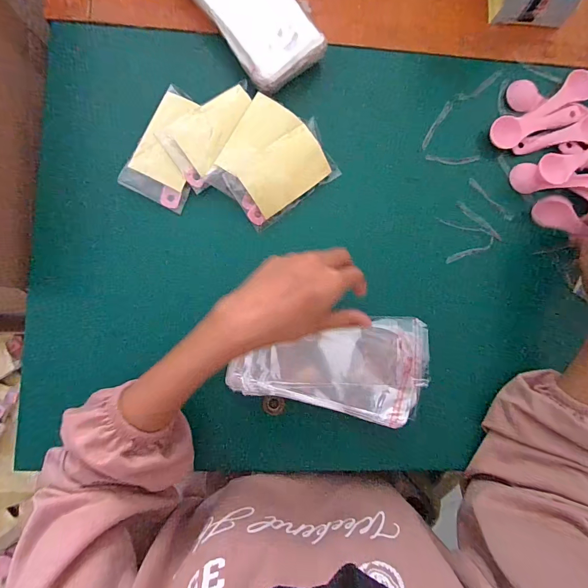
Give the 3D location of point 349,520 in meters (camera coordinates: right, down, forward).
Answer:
(0.051, 0.207, 0.309)

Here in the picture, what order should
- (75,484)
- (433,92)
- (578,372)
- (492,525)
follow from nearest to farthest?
1. (75,484)
2. (492,525)
3. (578,372)
4. (433,92)

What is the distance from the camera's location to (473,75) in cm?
40.2

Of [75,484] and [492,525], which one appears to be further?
[492,525]

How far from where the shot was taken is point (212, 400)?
13.58 inches

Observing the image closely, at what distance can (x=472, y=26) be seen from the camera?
409 millimetres

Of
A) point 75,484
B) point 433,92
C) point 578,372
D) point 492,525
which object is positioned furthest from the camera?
point 433,92

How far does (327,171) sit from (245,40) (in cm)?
15.5

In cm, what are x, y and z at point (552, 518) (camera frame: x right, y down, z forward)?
(22.5, 19.5, 29.4)

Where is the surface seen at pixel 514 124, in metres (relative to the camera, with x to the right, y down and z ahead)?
(0.253, -0.194, 0.388)

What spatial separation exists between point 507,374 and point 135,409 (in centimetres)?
37.6

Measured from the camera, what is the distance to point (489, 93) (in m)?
0.404

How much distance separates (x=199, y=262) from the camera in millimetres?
380

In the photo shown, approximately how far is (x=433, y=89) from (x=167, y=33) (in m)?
0.309

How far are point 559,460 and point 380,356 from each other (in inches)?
7.24

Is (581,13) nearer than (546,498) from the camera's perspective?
No

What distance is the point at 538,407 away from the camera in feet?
1.078

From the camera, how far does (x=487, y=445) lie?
35.7 cm

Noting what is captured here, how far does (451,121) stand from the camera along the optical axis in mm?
397

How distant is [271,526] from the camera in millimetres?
292

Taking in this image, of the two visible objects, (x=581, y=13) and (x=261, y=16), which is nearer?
(x=261, y=16)

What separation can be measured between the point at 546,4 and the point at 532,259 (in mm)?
296

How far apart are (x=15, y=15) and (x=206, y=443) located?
1.709 feet
